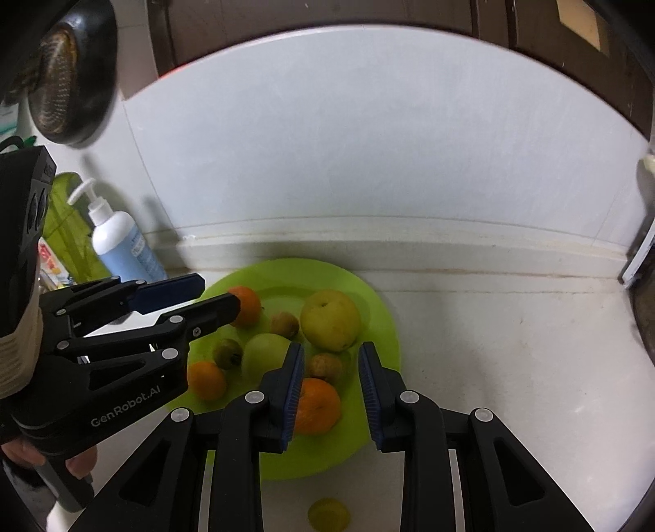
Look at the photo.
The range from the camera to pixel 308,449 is 15 cm.
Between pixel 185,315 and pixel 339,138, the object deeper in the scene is pixel 339,138.
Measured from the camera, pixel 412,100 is 16 cm away.
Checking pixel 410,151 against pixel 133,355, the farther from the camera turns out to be pixel 410,151.
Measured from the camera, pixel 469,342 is 21 cm away.
